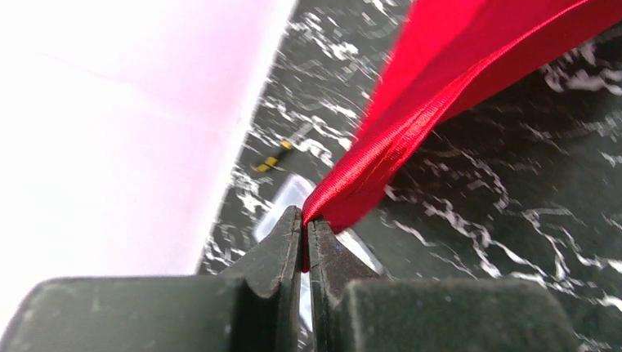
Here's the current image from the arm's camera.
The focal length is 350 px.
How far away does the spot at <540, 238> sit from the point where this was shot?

0.366 m

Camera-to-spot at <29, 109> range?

0.511 m

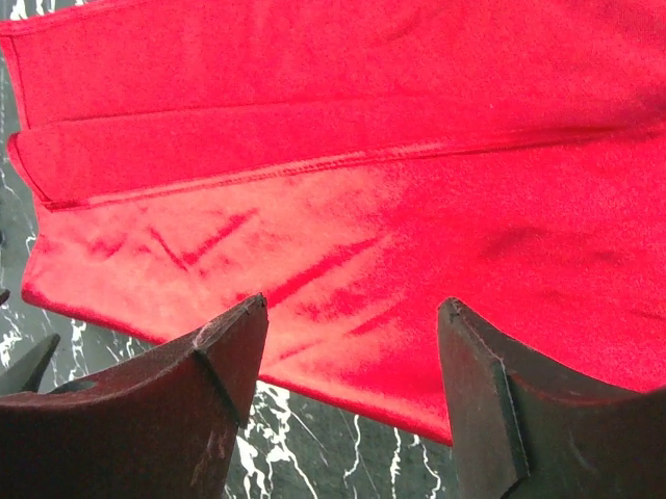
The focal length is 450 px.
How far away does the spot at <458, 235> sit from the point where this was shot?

0.218 m

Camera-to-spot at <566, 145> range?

0.184 m

